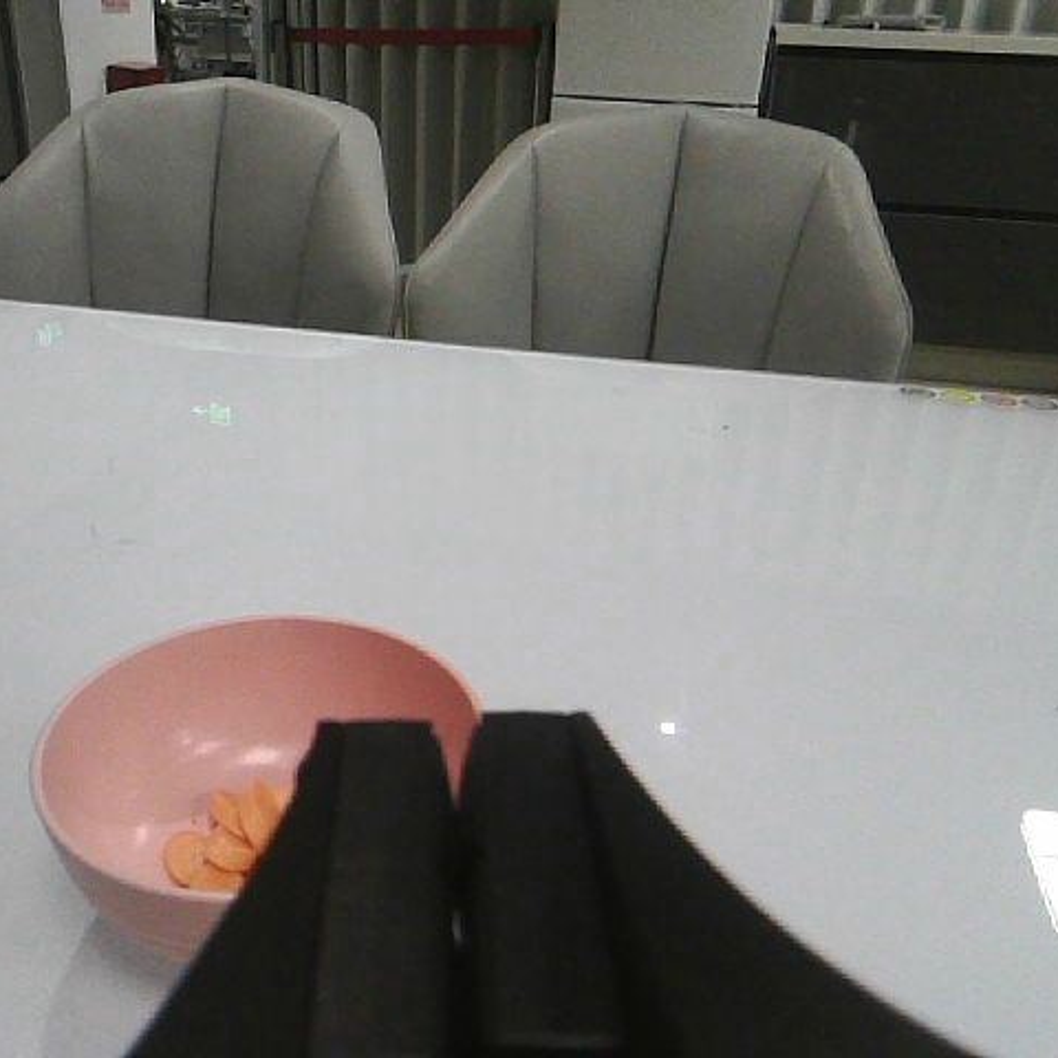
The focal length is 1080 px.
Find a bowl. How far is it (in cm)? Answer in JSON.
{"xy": [208, 710], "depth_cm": 40.0}
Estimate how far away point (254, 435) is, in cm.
71.0
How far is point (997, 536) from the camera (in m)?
0.600
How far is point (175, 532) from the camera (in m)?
0.580
